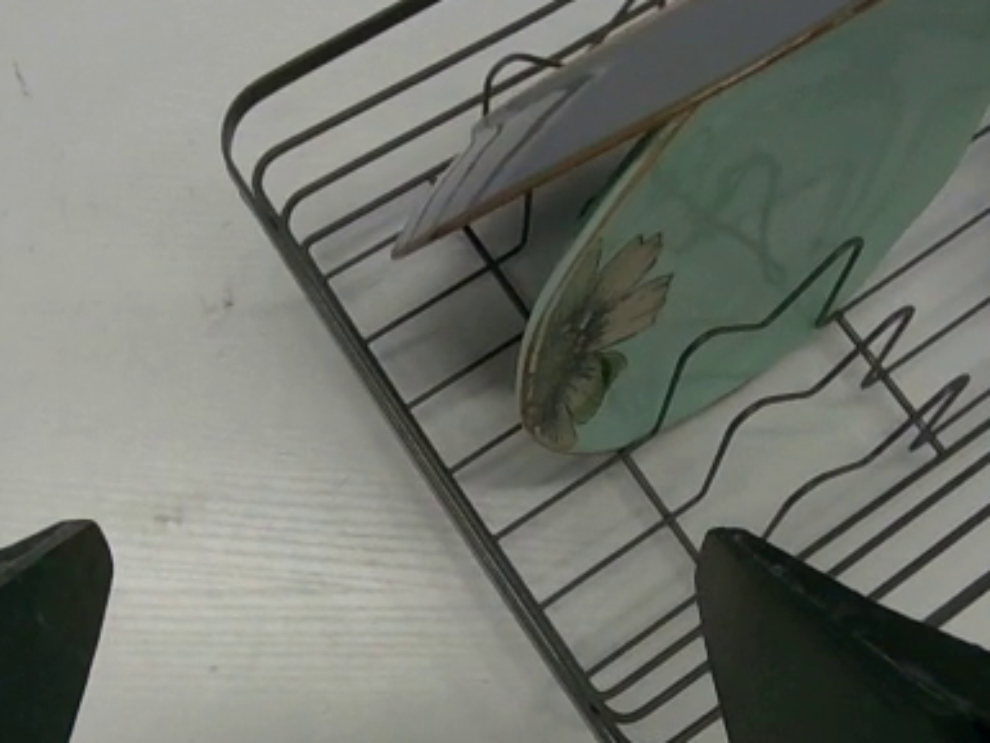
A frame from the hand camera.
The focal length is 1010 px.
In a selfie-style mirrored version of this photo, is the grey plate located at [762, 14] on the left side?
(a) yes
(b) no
a
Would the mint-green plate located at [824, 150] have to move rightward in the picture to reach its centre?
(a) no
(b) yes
a
